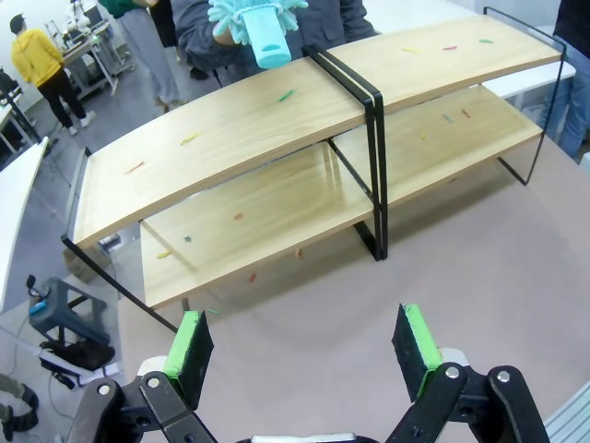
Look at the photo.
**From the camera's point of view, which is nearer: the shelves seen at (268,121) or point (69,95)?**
The shelves seen at (268,121)

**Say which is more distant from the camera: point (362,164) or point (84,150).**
Point (362,164)

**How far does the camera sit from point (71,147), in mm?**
About 3180 mm

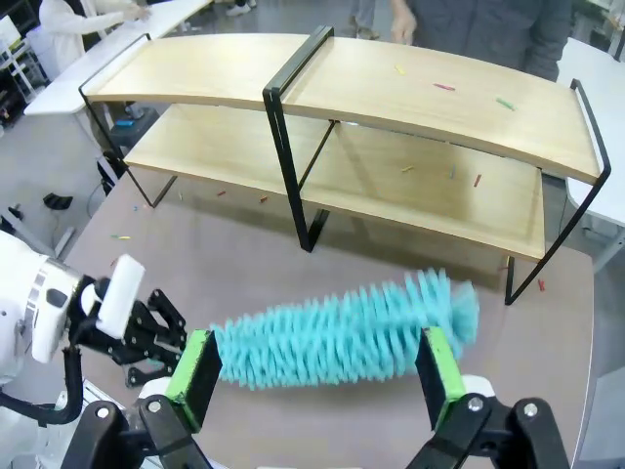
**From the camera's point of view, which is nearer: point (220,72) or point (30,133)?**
Point (220,72)

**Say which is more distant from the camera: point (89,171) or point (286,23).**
Point (286,23)

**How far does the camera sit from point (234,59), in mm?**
About 482 mm

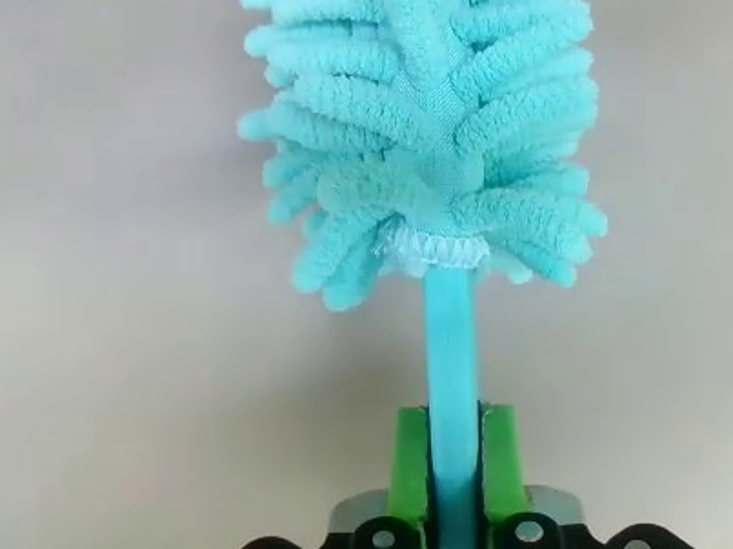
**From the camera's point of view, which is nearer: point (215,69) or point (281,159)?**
Point (281,159)

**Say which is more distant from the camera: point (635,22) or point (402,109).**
Point (635,22)

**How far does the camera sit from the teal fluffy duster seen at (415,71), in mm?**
About 116 mm

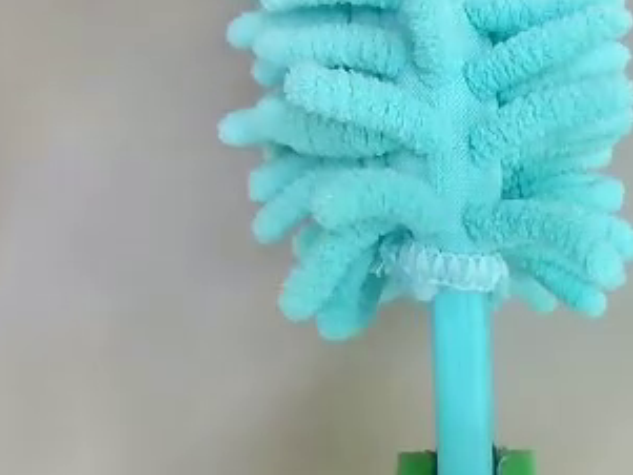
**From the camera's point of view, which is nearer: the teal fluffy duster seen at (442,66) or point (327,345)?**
The teal fluffy duster seen at (442,66)

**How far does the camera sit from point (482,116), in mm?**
About 118 mm

